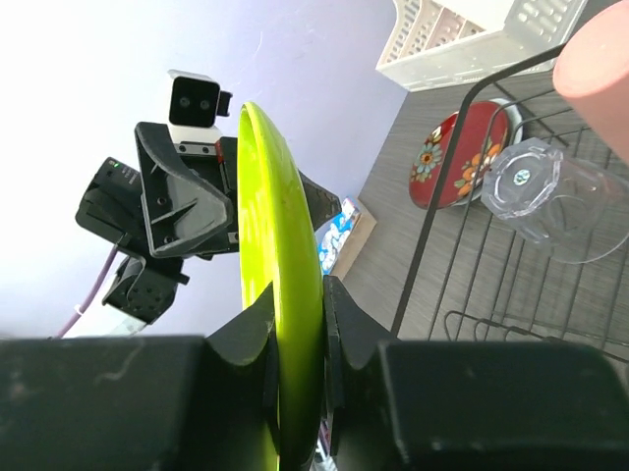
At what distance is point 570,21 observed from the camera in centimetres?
43.6

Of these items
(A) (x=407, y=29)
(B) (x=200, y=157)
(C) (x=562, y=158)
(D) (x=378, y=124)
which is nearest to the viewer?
(C) (x=562, y=158)

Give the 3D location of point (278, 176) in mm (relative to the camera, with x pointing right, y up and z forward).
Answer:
(-11, 17, 109)

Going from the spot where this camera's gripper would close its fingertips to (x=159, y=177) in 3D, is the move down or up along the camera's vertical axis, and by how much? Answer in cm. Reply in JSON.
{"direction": "up", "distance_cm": 6.0}

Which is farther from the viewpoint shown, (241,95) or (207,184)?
(241,95)

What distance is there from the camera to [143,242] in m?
0.372

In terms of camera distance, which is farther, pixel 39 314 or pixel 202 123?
pixel 39 314

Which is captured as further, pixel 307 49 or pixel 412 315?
pixel 307 49

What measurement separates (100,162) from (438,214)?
0.576 m

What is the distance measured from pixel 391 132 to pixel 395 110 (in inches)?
2.41

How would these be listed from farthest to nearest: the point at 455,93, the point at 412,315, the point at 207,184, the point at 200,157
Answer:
the point at 455,93
the point at 412,315
the point at 200,157
the point at 207,184

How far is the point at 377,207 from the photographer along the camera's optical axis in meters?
0.701

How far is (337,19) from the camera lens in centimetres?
70.9

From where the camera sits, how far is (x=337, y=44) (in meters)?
0.722

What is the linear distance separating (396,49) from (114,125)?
0.518 meters

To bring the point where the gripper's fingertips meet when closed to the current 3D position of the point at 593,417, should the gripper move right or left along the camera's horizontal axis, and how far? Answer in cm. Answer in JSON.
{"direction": "right", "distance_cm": 2.4}

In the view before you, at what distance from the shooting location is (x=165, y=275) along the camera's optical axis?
14.92 inches

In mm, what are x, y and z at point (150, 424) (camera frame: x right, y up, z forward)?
(-13, -15, 30)

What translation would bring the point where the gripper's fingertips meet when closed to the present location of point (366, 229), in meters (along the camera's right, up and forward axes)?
(0.093, 0.029, 0.543)

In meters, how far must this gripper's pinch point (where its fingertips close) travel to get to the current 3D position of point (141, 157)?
0.193

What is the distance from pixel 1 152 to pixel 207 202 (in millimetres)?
605

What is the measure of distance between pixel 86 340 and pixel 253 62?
0.742 meters

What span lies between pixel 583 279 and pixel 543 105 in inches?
8.68

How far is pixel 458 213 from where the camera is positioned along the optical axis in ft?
1.659

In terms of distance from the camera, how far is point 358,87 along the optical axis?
2.475 feet

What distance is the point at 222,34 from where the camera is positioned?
67.0cm

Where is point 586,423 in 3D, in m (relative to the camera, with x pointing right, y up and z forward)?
(0.021, -0.015, 0.030)
